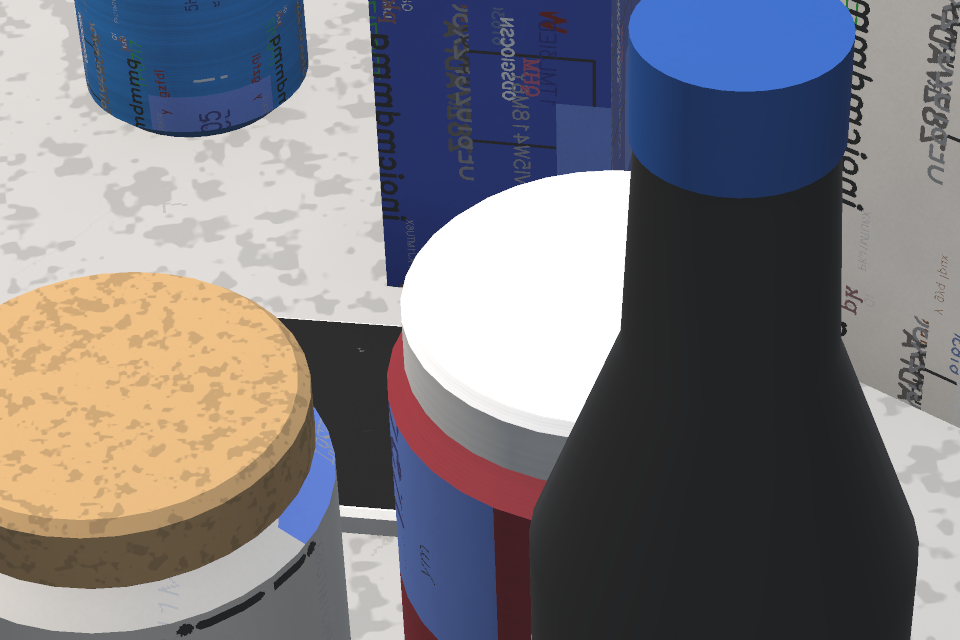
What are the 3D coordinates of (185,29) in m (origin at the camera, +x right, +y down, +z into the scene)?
(-0.078, -0.077, 0.713)

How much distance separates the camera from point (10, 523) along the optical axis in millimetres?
417

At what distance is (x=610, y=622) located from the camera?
395 mm

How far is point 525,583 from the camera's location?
48.3 centimetres

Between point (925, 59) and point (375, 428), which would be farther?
point (375, 428)

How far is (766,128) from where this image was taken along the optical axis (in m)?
0.347

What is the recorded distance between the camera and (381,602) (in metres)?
0.599

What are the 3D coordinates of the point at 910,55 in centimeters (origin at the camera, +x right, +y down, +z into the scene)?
(9.4, -5.8, 58.7)

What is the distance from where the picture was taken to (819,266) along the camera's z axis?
367 millimetres

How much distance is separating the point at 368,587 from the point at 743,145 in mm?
274

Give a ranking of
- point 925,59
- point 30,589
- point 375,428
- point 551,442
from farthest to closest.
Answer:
point 375,428 → point 925,59 → point 551,442 → point 30,589

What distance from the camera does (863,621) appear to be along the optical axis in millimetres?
395

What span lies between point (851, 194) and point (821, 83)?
0.908 feet

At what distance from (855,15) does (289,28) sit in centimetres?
19.7

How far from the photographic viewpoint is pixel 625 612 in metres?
0.392

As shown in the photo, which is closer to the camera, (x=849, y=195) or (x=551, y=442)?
(x=551, y=442)

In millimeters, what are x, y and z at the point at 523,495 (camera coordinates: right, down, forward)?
(8, 31, 473)

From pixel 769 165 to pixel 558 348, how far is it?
13.1 cm

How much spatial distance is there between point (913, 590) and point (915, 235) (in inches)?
8.55

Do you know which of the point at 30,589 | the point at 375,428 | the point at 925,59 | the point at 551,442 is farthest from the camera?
the point at 375,428

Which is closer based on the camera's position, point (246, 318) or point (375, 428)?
point (246, 318)

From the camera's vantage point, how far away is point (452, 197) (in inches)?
26.16

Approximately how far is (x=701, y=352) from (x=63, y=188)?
1.259 feet
